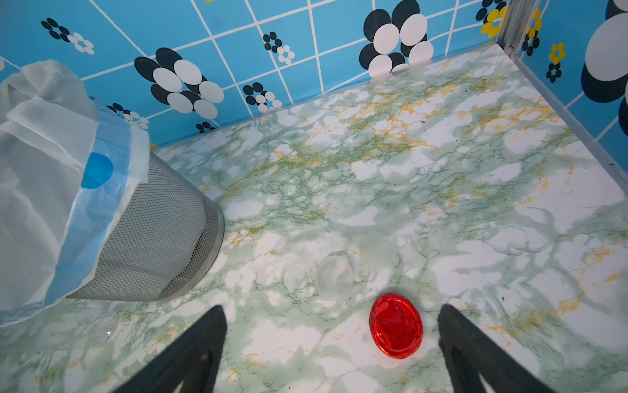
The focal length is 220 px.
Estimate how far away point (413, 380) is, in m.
0.244
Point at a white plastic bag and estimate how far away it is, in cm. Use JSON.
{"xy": [73, 152], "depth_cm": 18.8}
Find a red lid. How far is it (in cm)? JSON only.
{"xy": [395, 322], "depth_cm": 26.2}
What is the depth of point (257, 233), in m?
0.389
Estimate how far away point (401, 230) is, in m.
0.328
